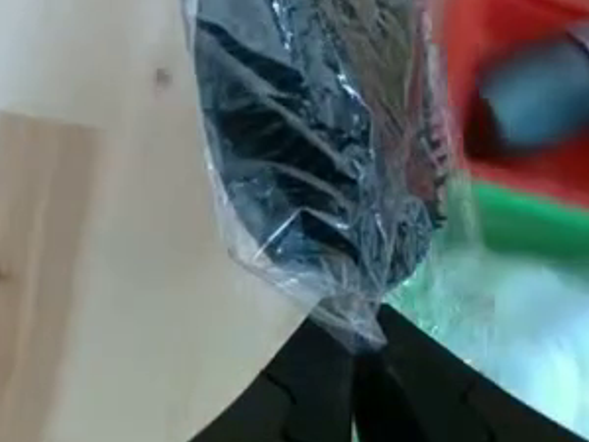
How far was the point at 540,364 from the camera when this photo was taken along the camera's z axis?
0.197 meters

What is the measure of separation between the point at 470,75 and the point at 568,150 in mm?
76

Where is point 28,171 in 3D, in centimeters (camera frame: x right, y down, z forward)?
(-9.7, -1.8, 23.2)

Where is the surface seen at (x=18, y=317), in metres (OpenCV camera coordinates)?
(-0.099, 0.034, 0.228)

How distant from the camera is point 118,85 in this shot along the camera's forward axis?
9.51 inches

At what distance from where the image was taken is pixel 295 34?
0.098m

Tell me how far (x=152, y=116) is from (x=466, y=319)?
13.7cm

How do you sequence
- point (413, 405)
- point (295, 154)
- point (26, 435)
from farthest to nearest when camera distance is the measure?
point (26, 435) > point (295, 154) > point (413, 405)

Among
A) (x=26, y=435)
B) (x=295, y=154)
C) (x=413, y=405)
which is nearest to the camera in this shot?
(x=413, y=405)

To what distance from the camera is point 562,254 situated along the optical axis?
24.8 centimetres

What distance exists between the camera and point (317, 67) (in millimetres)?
98

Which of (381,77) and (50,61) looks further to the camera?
(50,61)

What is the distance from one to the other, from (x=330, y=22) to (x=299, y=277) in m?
0.041

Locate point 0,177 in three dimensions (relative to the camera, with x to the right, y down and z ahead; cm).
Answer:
(-10.6, -1.6, 22.9)

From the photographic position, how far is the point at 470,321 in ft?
0.703

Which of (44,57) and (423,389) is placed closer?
(423,389)

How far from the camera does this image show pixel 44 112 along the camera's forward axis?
234 mm

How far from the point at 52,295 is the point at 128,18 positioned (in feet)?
0.356

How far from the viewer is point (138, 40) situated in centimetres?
24.4

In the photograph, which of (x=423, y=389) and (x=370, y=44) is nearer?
(x=423, y=389)

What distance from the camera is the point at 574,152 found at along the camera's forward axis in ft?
0.933
